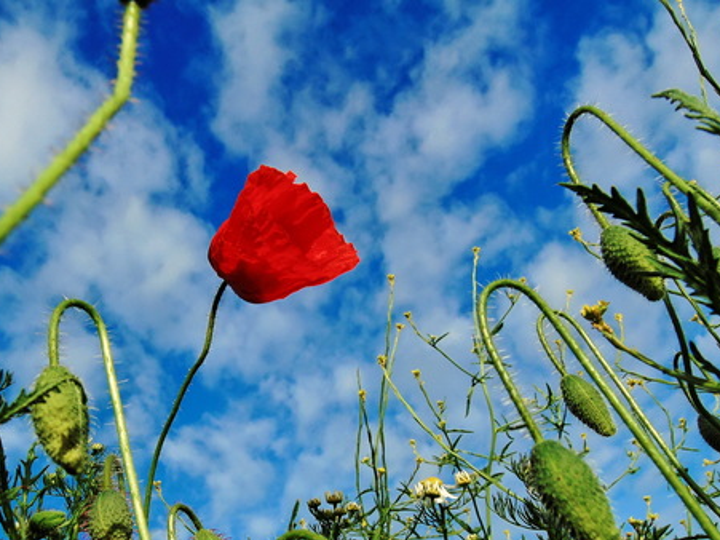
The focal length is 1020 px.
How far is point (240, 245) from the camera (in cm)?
24.6
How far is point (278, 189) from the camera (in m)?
0.247
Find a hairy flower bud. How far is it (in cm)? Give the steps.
Position in the image: (63, 419)
Endpoints: (53, 366), (72, 473)
Size in pixels = √((72 − 53)² + (473 − 366)²) = 109 px
Real size ≈ 1.9 cm
Distance from the camera = focal length × real size ÷ size in pixels = 1020 × 1.9 ÷ 109 = 17.8 cm
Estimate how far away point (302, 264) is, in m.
0.255
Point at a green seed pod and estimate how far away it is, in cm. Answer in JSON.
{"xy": [573, 496], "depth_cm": 17.6}
